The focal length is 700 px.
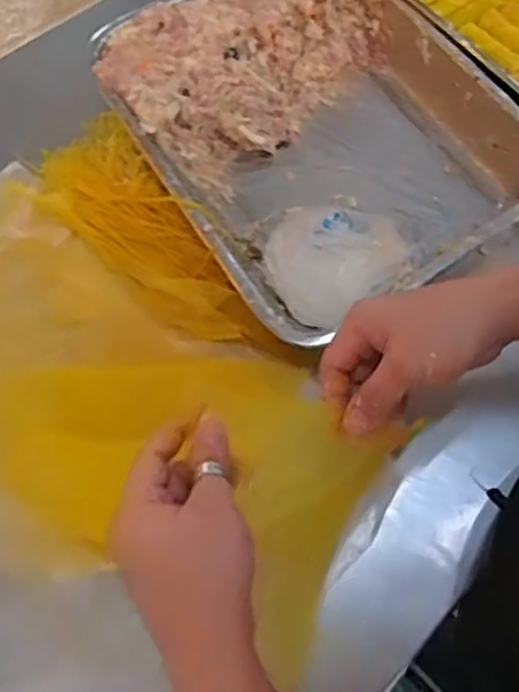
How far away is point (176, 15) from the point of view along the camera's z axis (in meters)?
0.700

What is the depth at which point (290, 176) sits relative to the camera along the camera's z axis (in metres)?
0.709

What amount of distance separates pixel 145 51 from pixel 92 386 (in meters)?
0.333

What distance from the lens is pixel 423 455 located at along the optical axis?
0.617 meters

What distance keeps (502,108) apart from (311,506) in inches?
16.07

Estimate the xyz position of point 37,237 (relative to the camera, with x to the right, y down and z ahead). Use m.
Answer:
(-0.199, -0.102, 0.668)

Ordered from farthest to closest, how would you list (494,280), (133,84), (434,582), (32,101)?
(32,101) > (133,84) > (434,582) > (494,280)

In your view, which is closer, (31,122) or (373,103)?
(373,103)

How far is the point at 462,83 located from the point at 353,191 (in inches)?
6.14

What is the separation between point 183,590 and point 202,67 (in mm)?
475

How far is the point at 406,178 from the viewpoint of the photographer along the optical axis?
690 millimetres

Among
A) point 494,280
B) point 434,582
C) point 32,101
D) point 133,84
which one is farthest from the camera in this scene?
point 32,101

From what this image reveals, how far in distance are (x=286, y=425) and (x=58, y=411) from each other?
21.0cm

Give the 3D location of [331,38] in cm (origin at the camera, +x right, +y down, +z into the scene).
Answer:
(7.7, -34.2, 73.7)

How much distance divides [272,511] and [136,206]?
0.320 meters

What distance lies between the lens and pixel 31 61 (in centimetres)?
83.6

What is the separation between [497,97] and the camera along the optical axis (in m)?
0.626

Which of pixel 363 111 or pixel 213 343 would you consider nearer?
pixel 213 343

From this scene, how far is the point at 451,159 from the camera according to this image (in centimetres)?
69.2

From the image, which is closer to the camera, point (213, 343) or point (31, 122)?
point (213, 343)

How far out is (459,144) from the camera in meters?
0.695

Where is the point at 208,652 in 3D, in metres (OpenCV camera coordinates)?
(-0.023, 0.155, 0.424)

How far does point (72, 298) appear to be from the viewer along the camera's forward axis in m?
0.640
